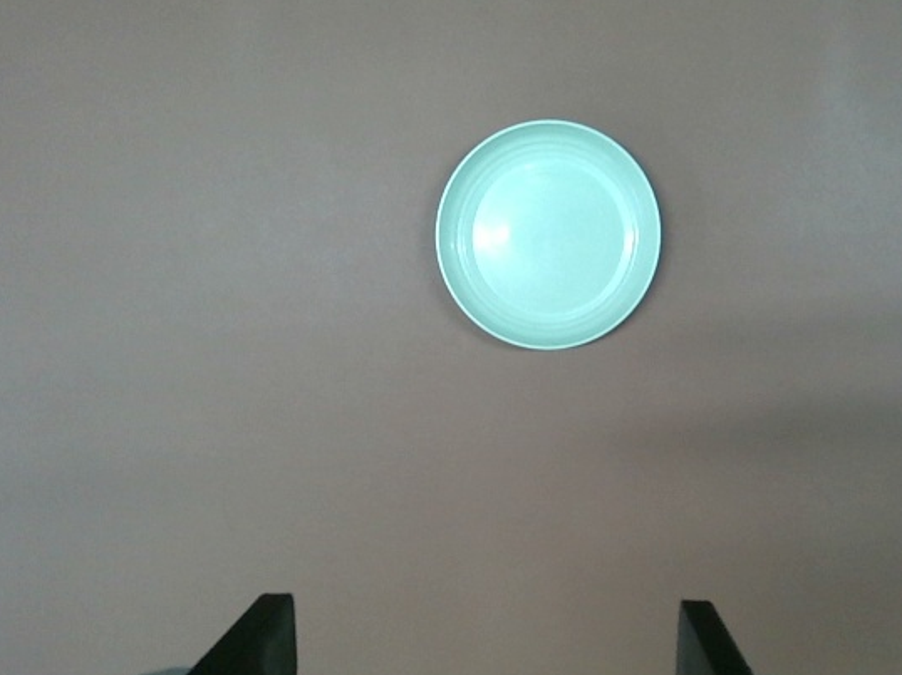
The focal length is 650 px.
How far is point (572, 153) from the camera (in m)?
0.579
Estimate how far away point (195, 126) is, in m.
0.592
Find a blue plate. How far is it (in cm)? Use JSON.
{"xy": [549, 210], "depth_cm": 59.1}
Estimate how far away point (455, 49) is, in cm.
57.5
